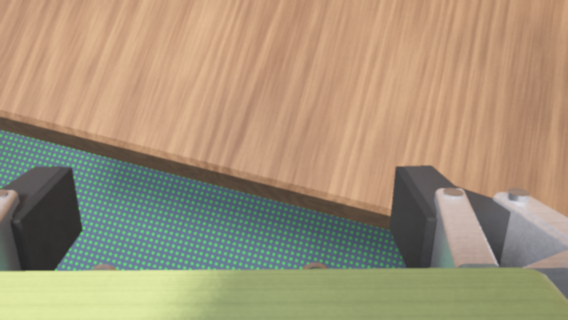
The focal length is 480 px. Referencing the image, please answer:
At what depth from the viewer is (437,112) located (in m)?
0.172

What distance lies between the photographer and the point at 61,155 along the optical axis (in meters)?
1.003

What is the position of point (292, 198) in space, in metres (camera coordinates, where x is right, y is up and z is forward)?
(0.003, -0.014, 0.179)

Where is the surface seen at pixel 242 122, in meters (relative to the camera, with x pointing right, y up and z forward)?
(-0.015, 0.013, 0.172)

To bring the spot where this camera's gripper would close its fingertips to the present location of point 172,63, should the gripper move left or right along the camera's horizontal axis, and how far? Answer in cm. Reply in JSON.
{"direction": "left", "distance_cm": 2.8}

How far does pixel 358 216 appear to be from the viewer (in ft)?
0.586

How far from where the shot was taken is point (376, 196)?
16.4 cm

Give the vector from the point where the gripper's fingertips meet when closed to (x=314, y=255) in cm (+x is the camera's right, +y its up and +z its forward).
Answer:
(7.3, -17.4, 80.3)

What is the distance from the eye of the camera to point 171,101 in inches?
6.85

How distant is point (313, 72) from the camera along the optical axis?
0.579 feet

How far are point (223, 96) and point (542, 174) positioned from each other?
0.114 metres

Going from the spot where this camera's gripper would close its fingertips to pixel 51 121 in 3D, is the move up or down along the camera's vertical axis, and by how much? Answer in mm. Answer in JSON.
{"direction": "up", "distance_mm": 25}

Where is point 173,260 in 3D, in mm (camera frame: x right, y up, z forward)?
(-214, -194, 941)

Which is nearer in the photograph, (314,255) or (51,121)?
(51,121)

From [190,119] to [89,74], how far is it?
4.2 cm

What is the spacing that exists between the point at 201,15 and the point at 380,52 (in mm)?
69

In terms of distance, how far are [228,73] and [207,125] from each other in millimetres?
21

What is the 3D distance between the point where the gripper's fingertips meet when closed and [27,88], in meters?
0.097

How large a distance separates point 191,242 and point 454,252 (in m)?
0.898

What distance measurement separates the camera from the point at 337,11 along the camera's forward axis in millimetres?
183

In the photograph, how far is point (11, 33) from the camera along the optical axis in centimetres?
18.3

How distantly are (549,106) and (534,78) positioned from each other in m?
0.011

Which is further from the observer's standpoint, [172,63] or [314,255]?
[314,255]

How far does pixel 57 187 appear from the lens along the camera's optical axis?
0.399 ft
